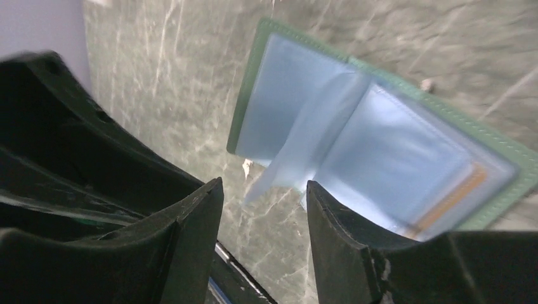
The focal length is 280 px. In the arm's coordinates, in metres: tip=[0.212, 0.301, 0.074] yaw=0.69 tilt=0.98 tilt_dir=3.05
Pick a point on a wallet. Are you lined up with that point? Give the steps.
Wallet: pixel (337, 125)
Where the gripper would land if lowered straight down: (327, 164)
Offset right in the image ≈ 0.009 m
Offset up in the image ≈ 0.028 m
Image right, in the arm's axes = (cos(yaw), sin(yaw)) = (cos(0.69), sin(0.69)) = (0.771, 0.637)
Image up, in the arm's axes = (-sin(yaw), cos(yaw)) = (-0.637, 0.771)
Move = offset right * image right + offset up * image up = 0.009 * (0.771, 0.637) + 0.028 * (-0.637, 0.771) = (-0.011, 0.027) m
New position = tip + move = (0.212, 0.301) + (-0.011, 0.027) = (0.201, 0.328) m
Length of the move = sqrt((-0.011)^2 + 0.027^2) = 0.029 m
Lined up (within 0.02 m)? 0.029 >= 0.02, so no
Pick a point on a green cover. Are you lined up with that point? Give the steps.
Green cover: pixel (509, 148)
Where the gripper would land if lowered straight down: (327, 164)
Offset right in the image ≈ 0.093 m
Offset up in the image ≈ 0.026 m
Image right, in the arm's axes = (cos(yaw), sin(yaw)) = (cos(0.69), sin(0.69)) = (0.771, 0.637)
Image up, in the arm's axes = (-sin(yaw), cos(yaw)) = (-0.637, 0.771)
Move = offset right * image right + offset up * image up = 0.093 * (0.771, 0.637) + 0.026 * (-0.637, 0.771) = (0.055, 0.079) m
New position = tip + move = (0.212, 0.301) + (0.055, 0.079) = (0.267, 0.380) m
Length of the move = sqrt(0.055^2 + 0.079^2) = 0.096 m
Lined up (within 0.02 m)? 0.096 >= 0.02, so no
